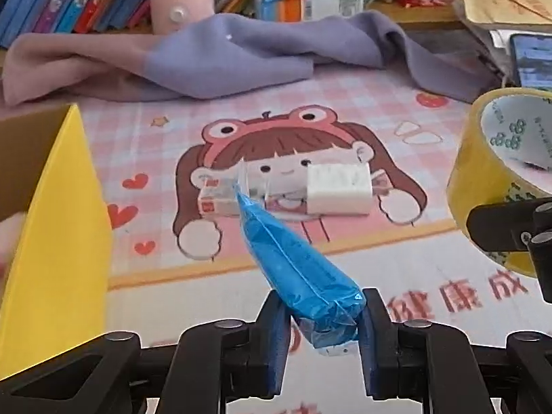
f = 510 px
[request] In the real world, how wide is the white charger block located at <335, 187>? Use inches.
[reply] 1.9
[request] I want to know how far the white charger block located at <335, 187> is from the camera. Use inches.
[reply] 15.3
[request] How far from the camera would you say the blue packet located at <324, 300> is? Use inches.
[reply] 5.0
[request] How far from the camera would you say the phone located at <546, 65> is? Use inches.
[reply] 19.4
